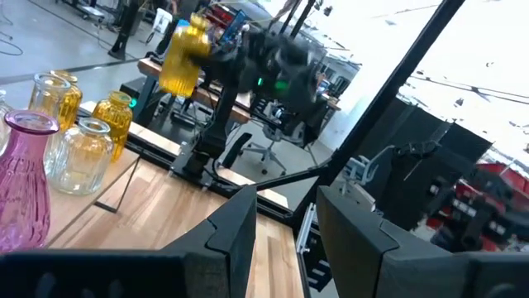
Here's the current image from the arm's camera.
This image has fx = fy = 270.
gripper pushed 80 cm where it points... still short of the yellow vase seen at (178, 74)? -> No.
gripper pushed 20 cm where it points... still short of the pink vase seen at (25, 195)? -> No.
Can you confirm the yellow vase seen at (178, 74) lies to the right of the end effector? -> No.
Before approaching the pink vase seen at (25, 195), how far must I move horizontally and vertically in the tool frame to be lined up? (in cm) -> It's 22.2 cm left and 6.1 cm down in the gripper's frame.
